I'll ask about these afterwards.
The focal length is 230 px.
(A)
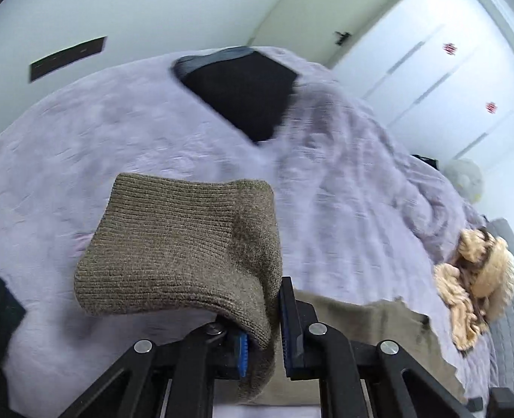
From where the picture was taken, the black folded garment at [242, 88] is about 14.0 inches away.
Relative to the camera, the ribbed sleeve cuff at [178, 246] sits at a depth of 3.8 inches.
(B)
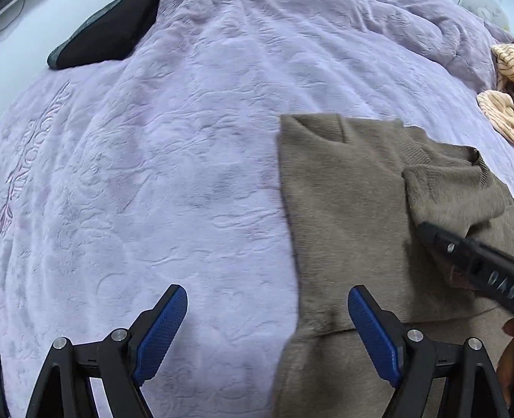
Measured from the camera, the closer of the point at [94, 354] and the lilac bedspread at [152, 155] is the point at [94, 354].
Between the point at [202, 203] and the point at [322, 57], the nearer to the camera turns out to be the point at [202, 203].
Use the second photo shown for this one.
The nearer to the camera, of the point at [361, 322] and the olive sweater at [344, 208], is the point at [361, 322].
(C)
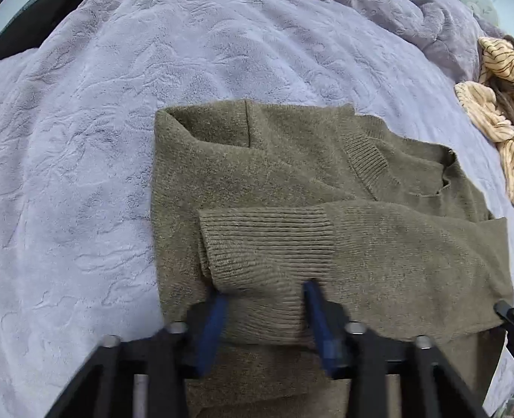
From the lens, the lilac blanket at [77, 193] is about 4.4 inches away.
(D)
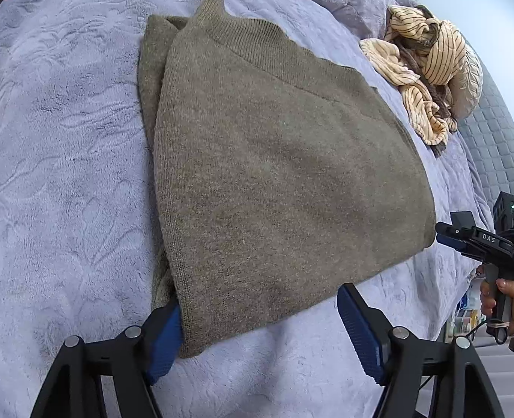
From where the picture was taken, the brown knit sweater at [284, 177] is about 6.2 inches away.
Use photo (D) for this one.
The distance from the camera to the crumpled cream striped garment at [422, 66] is 19.7 inches.
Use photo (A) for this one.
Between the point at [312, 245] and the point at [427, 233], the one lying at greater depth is the point at [427, 233].
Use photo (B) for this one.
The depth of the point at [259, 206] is 6.7 inches.
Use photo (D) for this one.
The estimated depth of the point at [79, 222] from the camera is 3.6 inches.
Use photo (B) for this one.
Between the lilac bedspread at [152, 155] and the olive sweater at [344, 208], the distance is 6.4 inches.
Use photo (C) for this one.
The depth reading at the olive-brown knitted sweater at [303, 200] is 5.1 inches.
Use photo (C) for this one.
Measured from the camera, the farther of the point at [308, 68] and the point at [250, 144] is the point at [308, 68].
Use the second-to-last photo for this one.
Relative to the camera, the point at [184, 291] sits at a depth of 4.0 inches.
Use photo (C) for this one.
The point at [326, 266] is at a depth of 4.6 inches.
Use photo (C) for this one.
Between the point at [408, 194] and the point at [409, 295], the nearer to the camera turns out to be the point at [409, 295].
